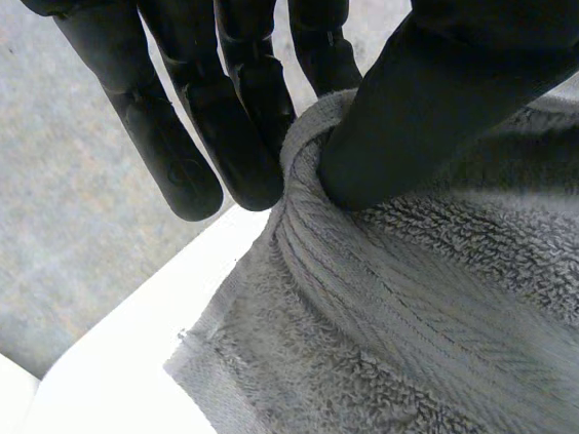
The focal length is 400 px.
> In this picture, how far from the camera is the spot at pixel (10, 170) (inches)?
23.1 in
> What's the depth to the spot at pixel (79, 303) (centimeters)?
65.6 cm
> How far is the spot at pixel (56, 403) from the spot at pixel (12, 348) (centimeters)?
17.8 cm
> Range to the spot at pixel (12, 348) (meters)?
0.634 m
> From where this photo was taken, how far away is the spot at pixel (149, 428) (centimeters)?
35.0 cm
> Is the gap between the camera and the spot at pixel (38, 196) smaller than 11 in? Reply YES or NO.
NO
